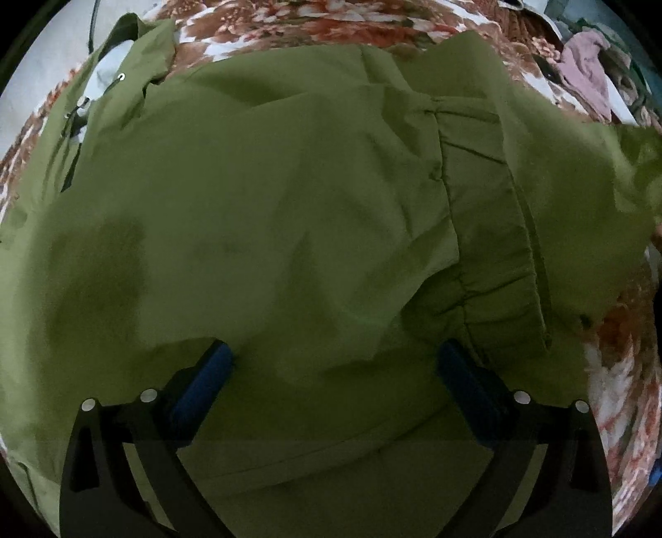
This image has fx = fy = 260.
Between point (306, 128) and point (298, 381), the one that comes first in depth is point (298, 381).
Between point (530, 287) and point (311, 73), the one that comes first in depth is point (530, 287).
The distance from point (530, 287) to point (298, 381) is 11.1 centimetres.
